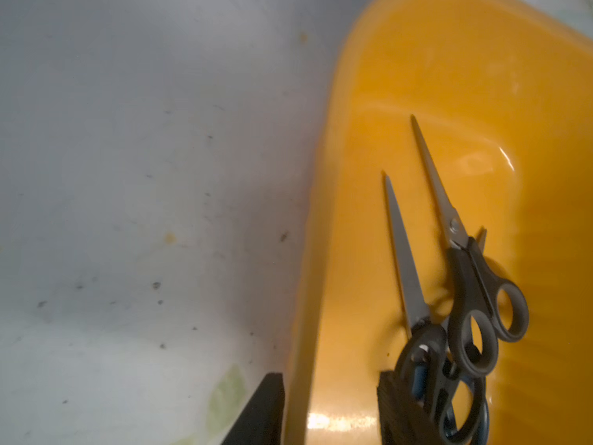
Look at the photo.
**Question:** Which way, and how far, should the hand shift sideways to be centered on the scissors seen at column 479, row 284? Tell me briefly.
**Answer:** From here, 3.3 inches right.

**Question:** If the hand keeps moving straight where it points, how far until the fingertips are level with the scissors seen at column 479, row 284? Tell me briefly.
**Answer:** Estimated 2.2 inches.

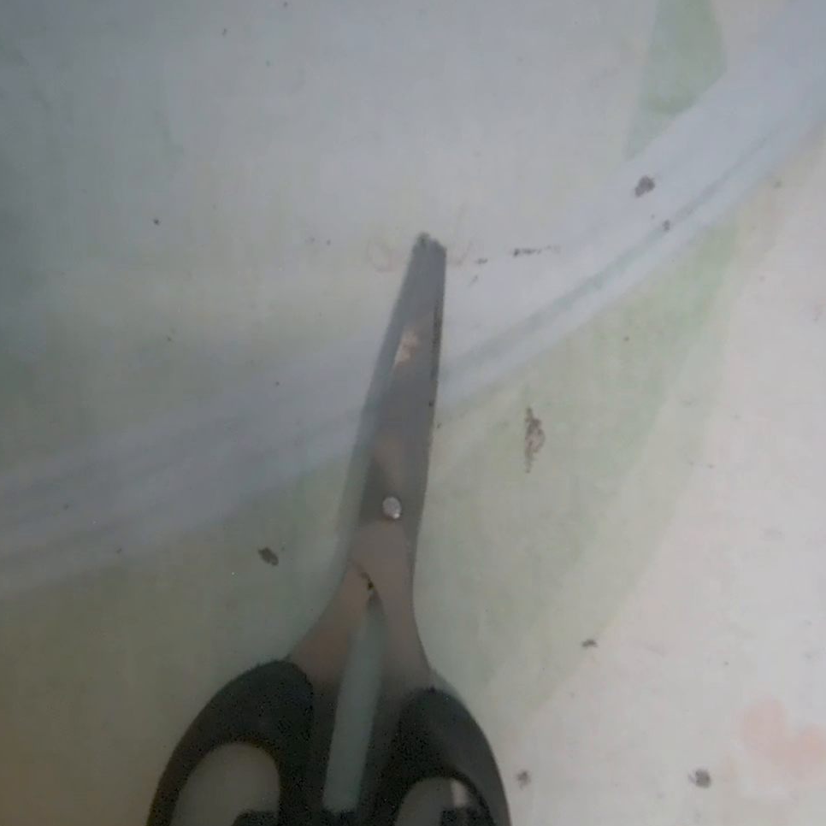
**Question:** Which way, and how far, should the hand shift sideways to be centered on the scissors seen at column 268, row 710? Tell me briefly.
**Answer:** From here, 0.5 inches left.

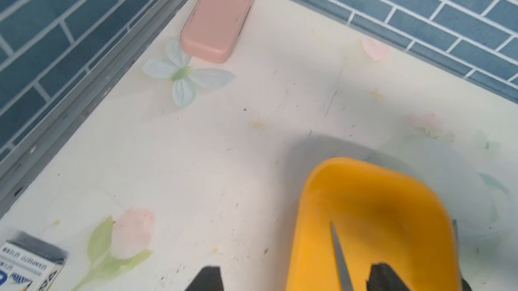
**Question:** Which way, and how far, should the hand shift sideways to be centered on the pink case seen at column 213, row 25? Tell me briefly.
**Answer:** From here, 4.7 inches left.

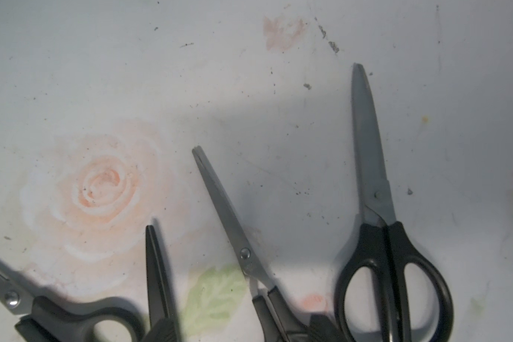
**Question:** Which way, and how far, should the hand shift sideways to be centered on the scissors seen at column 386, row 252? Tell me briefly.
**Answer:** From here, 3.6 inches right.

